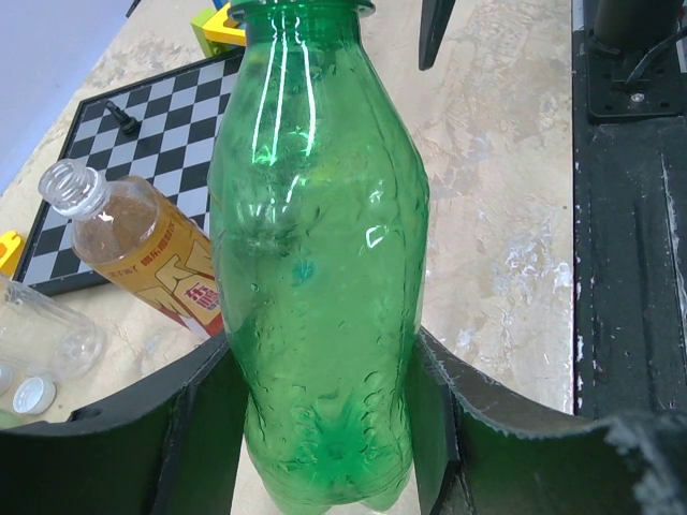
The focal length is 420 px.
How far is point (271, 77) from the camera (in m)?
0.09
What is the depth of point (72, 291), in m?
0.43
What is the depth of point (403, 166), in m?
0.09
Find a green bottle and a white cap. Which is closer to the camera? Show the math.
Green bottle: pixel (320, 190), depth ≈ 8.3 cm
White cap: pixel (34, 396), depth ≈ 36.9 cm
Compare the depths: 8.3 < 36.9
Answer: green bottle
